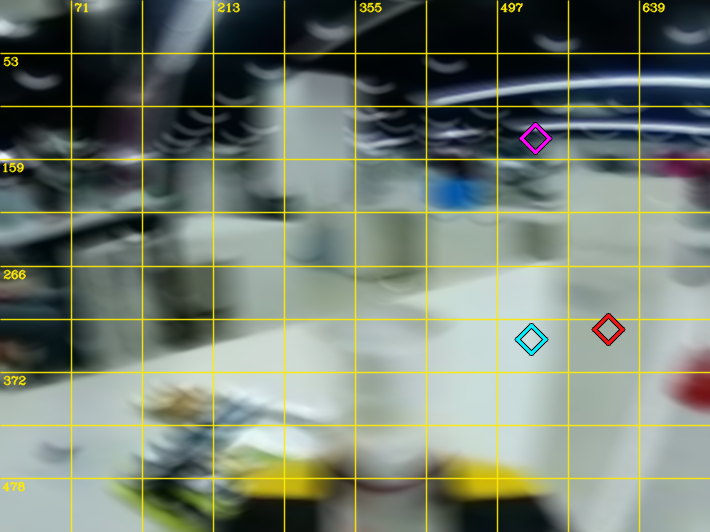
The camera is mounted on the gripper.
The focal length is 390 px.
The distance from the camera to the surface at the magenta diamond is 527.1 centimeters.
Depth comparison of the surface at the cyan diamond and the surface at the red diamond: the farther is the surface at the cyan diamond.
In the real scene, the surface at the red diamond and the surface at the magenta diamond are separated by 616.7 centimeters, point to point.
